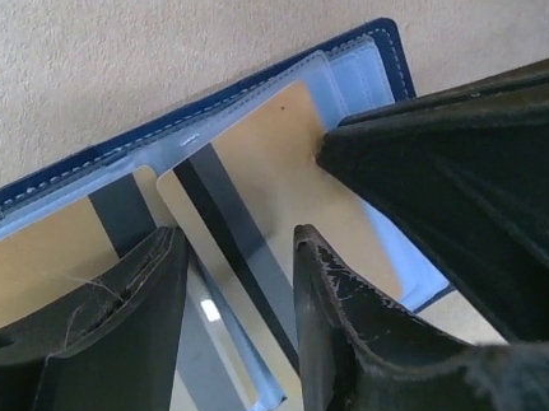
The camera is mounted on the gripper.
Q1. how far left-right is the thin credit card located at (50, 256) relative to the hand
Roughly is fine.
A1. Something like 5cm to the left.

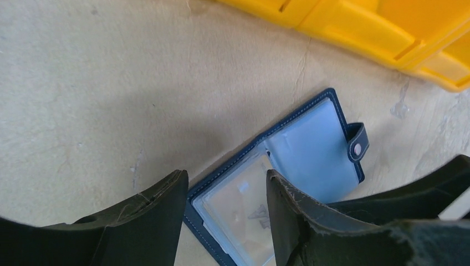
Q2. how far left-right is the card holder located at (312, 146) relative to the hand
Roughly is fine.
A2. Something like 7cm to the right.

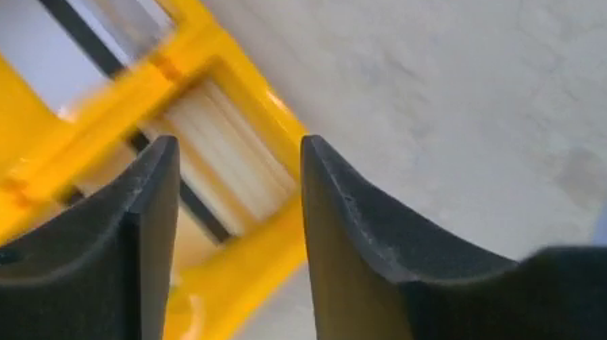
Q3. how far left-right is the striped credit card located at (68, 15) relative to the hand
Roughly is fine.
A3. Something like 10cm to the left.

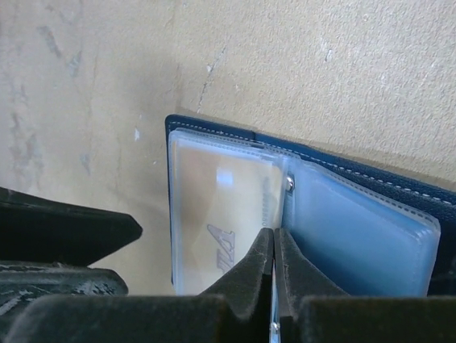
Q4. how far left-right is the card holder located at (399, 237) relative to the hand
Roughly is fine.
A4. Something like 4cm to the right.

